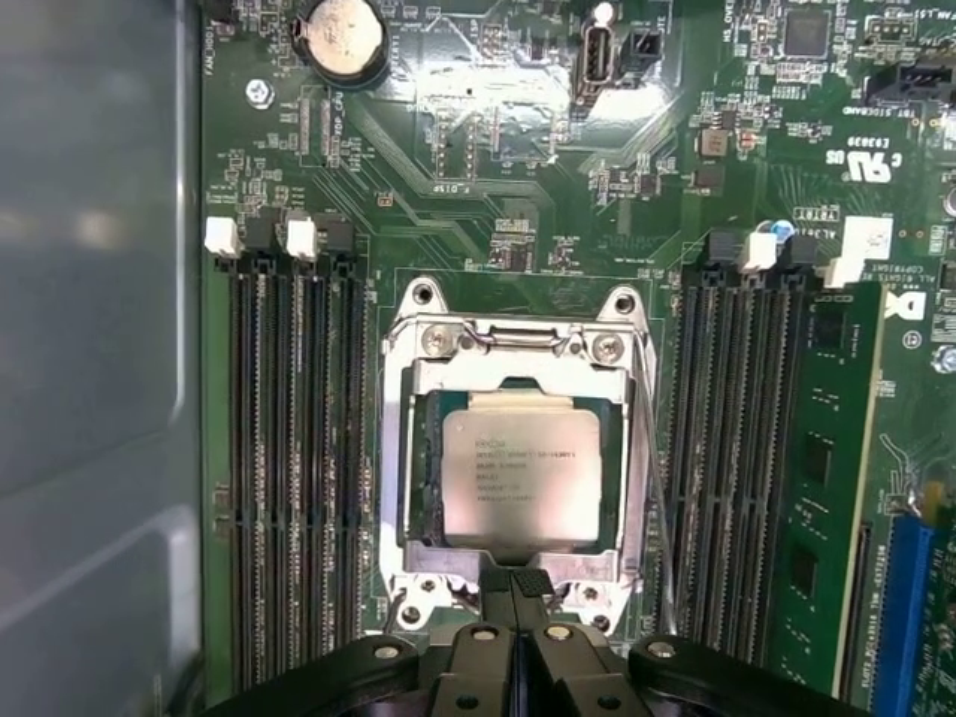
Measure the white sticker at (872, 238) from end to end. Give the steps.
Real size ≈ 1.3 cm
Edges: (843, 238), (891, 238)
Size in pixels = 891 - 843 = 48 px
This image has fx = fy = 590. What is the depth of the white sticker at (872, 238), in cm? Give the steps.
Distance = focal length × real size / size in pixels = 590 × 1.3 / 48 = 16.0 cm
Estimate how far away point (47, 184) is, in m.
0.11
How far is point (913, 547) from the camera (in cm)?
16.5
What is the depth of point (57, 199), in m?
0.11
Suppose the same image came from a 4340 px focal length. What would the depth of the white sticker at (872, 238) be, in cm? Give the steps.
Distance = focal length × real size / size in pixels = 4340 × 1.3 / 48 = 117.5 cm
